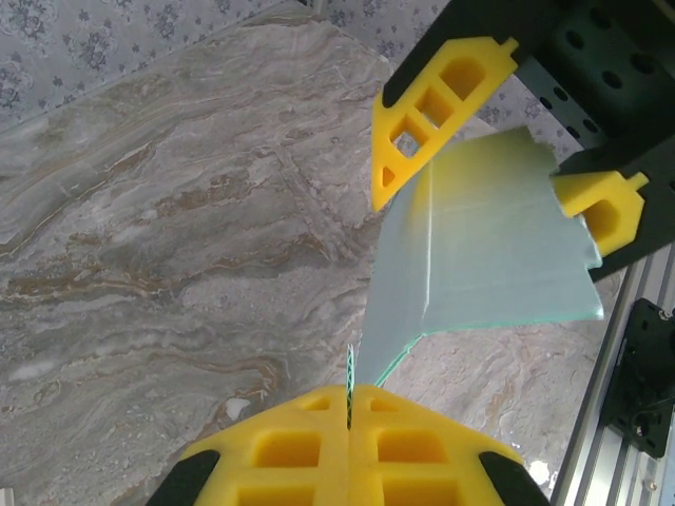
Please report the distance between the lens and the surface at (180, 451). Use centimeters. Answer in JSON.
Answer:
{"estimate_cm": 35}
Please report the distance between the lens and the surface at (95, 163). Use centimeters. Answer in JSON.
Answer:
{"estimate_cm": 48}
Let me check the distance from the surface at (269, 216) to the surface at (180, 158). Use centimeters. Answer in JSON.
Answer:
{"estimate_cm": 14}
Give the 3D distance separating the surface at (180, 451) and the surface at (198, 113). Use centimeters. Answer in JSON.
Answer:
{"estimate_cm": 42}
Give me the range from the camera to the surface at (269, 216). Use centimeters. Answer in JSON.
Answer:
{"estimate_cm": 50}
